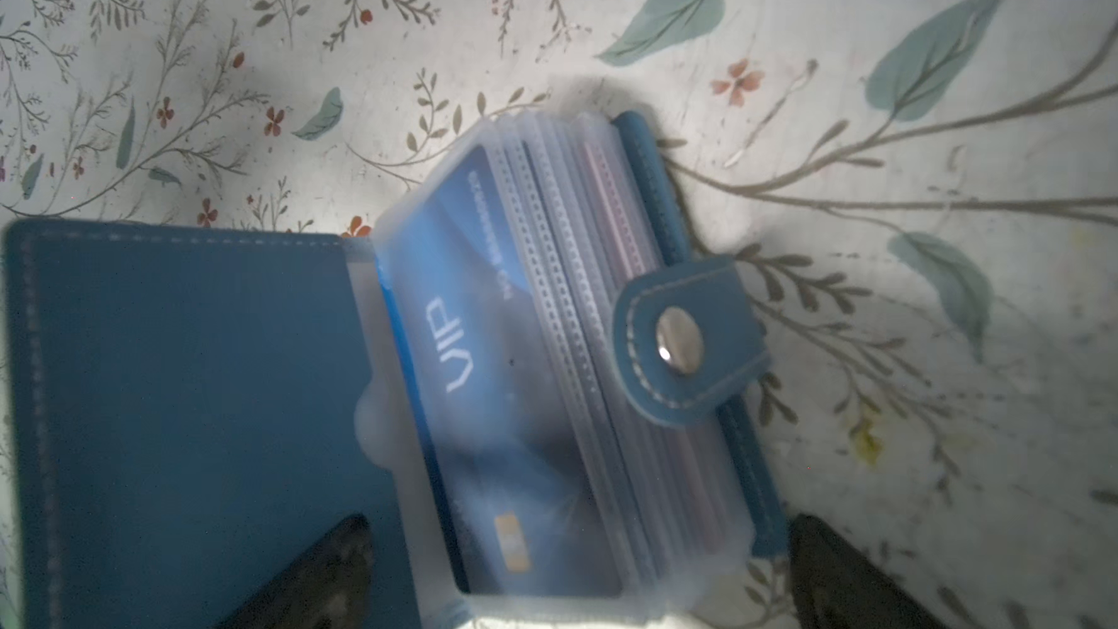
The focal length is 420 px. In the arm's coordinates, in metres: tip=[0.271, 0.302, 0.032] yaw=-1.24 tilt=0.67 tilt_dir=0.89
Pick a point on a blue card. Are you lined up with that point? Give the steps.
Blue card: at (471, 349)
Spot straight below the gripper: (577, 540)
Gap right in the picture ≈ -0.020 m
Gap up in the picture ≈ 0.040 m
Picture right, in the arm's axes = (cos(yaw), sin(yaw)) = (cos(-1.24), sin(-1.24)) = (0.325, -0.946)
Picture up, in the arm's axes = (-sin(yaw), cos(yaw)) = (0.946, 0.325)
Move = gap right · picture right + gap up · picture up = -0.020 · (0.325, -0.946) + 0.040 · (0.946, 0.325) = (0.031, 0.032) m
Goal = tip + move = (0.271, 0.302) + (0.031, 0.032) = (0.302, 0.334) m
Distance to move = √(0.031² + 0.032²) = 0.045 m
Lined up (within 0.02 m)? 0.045 ≥ 0.02, so no
